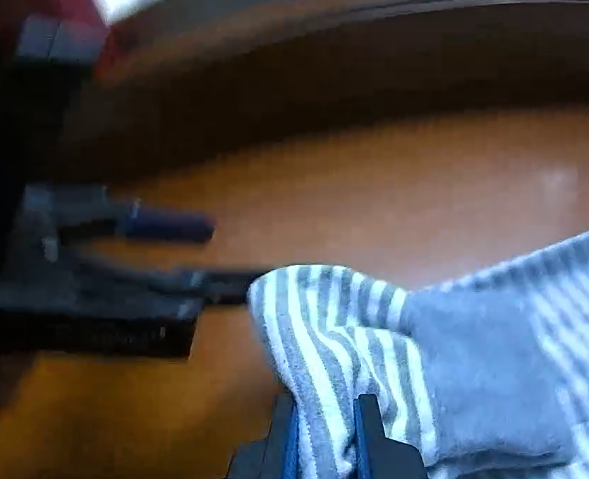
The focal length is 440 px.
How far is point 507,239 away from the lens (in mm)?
186

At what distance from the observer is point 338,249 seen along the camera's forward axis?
0.215 m

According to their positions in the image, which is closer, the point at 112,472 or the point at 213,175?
the point at 112,472

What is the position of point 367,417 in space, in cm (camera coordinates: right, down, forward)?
(1.7, 4.2, 9.7)

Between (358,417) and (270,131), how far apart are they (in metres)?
0.271

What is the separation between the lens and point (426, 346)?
0.134 m

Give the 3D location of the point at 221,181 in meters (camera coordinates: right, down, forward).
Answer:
(-0.052, -0.041, 0.301)

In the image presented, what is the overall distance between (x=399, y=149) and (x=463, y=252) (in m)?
0.098

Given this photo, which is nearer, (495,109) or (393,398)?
(393,398)

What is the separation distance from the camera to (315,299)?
135 millimetres

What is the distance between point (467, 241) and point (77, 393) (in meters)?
0.214

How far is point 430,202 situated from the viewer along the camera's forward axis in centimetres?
22.0

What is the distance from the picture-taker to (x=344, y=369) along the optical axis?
4.38 inches

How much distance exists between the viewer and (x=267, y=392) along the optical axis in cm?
16.9

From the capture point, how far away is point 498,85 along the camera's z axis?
0.294 metres

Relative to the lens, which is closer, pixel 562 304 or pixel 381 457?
pixel 381 457

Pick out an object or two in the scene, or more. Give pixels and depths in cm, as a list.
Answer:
- plain grey cuff (480,372): 12.5 cm

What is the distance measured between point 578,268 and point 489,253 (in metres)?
0.043
